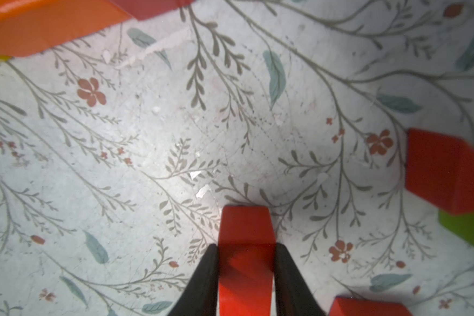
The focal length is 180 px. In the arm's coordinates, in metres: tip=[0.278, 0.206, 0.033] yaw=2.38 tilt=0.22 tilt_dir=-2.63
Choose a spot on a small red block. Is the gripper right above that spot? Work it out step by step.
Small red block: pixel (246, 231)
Spot straight below the gripper: (249, 255)
Gap right in the image ≈ -0.002 m
Gap up in the image ≈ 0.013 m
Image right, in the arm's axes = (cos(yaw), sin(yaw)) = (cos(2.38), sin(2.38)) = (-0.724, 0.690)
Image up, in the arm's axes = (-sin(yaw), cos(yaw)) = (-0.690, -0.724)
Move = gap right × image right + gap up × image up = -0.002 × (-0.724, 0.690) + 0.013 × (-0.690, -0.724) = (-0.008, -0.011) m
New position = tip + move = (0.278, 0.206) + (-0.008, -0.011) = (0.270, 0.195) m
Distance to move = √((-0.008)² + (-0.011)²) = 0.014 m
Lined up (within 0.02 m)? 0.014 < 0.02, so yes
